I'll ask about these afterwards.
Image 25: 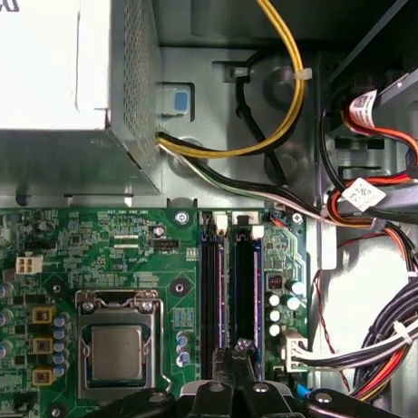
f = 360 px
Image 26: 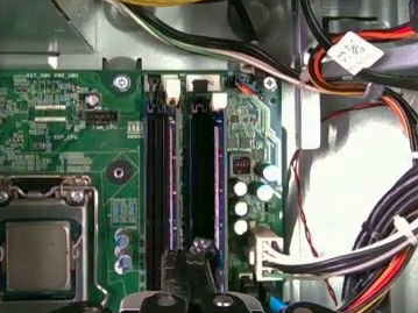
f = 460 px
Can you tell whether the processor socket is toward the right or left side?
Left.
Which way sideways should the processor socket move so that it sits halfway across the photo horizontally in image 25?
Right.
